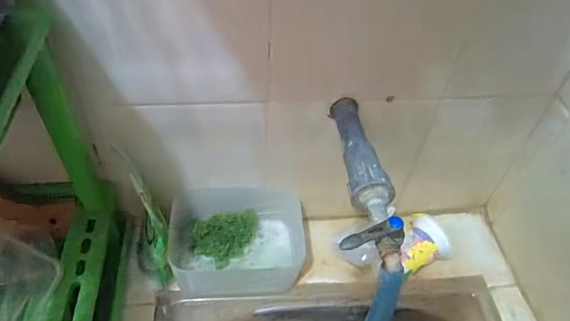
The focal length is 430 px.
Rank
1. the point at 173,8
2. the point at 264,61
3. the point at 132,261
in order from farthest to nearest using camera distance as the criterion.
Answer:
1. the point at 132,261
2. the point at 264,61
3. the point at 173,8

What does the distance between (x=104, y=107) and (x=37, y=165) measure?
5.63 inches

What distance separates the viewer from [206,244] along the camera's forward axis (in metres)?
0.561

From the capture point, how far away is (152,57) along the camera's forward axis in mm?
420

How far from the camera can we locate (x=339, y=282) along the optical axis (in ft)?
1.880

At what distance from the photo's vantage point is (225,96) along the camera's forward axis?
0.464m

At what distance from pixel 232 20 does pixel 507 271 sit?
49.5 cm

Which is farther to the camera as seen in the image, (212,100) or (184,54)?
(212,100)

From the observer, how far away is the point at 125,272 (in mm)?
550

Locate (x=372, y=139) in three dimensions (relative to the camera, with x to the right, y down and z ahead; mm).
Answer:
(104, -24, 518)

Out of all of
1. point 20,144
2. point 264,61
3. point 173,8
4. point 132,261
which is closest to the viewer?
point 173,8

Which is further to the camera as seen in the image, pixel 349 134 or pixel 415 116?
pixel 415 116

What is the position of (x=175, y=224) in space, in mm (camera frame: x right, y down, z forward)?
(-142, 83, 562)

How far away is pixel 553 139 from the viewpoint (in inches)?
20.46

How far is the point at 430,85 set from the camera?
1.589ft

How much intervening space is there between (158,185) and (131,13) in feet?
0.720

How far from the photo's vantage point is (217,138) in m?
0.511

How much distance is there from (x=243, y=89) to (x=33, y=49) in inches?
7.77

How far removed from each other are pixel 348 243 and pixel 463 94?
258 mm

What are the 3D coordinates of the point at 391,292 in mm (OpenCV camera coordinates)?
(88, 109, 356)

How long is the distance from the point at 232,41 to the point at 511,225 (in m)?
0.455

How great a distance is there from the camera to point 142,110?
463 millimetres
